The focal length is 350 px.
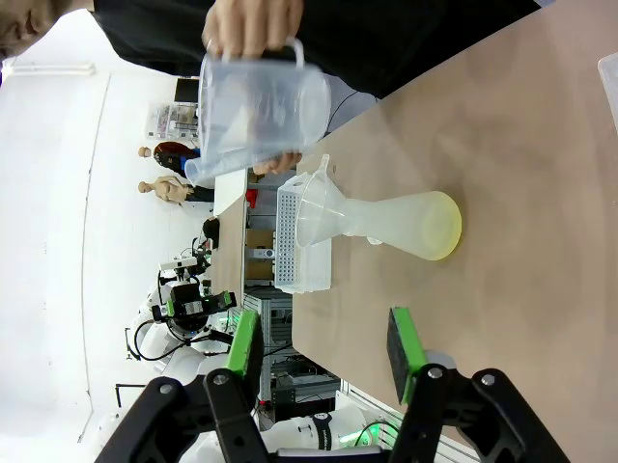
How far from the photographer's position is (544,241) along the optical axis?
1.126 ft

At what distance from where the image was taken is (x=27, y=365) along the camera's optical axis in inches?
136.00

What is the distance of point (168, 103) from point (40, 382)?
4.48 m

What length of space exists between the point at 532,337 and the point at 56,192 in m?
5.16

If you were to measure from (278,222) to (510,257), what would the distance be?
67.9 cm

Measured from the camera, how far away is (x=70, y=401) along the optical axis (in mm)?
3717

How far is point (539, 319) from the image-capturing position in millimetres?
339

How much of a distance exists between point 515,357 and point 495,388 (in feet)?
1.16

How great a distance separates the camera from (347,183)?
0.78 m

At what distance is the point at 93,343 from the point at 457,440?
5014 millimetres

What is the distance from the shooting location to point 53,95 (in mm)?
3798

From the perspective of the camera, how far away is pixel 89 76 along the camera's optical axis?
4050 mm

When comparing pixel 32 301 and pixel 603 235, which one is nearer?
pixel 603 235

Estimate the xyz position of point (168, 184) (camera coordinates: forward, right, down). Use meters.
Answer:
(4.553, -1.968, -0.739)

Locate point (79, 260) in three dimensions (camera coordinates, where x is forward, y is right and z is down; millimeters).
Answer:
(3998, -3102, 309)

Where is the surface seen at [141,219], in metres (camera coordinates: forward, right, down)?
(4.493, -2.353, -0.258)

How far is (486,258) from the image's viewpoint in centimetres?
42.4

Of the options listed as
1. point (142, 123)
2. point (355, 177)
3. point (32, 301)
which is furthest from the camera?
point (142, 123)

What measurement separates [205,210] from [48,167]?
243.0 centimetres

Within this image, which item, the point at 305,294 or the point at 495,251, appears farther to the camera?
the point at 305,294

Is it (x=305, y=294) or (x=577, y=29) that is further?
(x=305, y=294)

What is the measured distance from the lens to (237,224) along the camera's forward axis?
185.3 centimetres

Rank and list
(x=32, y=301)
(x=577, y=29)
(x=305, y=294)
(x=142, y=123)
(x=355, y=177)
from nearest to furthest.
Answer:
(x=577, y=29), (x=355, y=177), (x=305, y=294), (x=32, y=301), (x=142, y=123)
